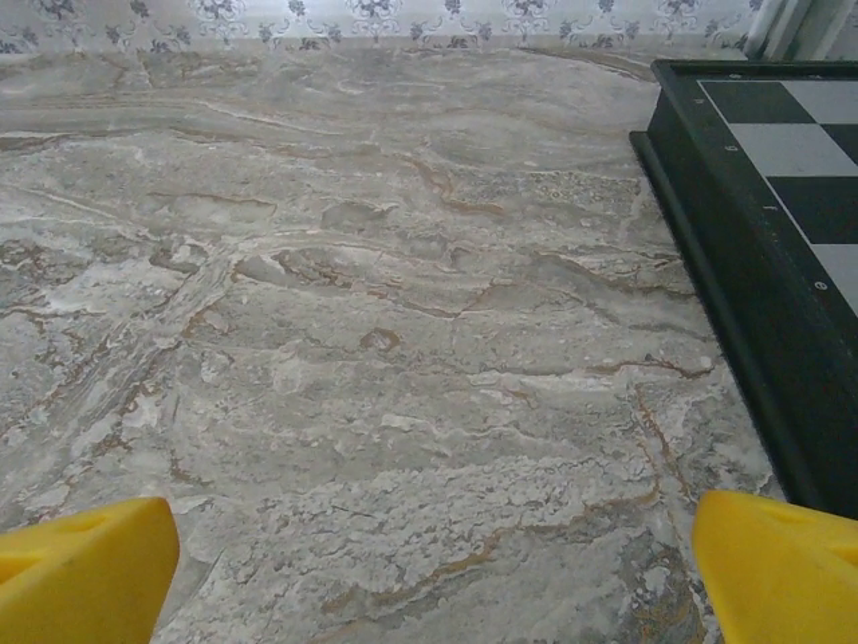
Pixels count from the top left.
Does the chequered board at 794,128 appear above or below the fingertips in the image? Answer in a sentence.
The chequered board at 794,128 appears above the fingertips in the image.

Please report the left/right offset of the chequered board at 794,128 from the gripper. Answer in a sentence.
Seen from the wrist camera, the chequered board at 794,128 is offset from the fingertips by 15.9 cm to the right.

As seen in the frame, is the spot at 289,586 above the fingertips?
No.

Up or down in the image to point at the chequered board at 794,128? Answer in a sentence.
Pointing the TCP at the chequered board at 794,128 means moving it in the image up.

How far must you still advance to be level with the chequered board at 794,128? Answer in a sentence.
Along where the gripper points, the separation between its tips and the chequered board at 794,128 is 17.2 cm.

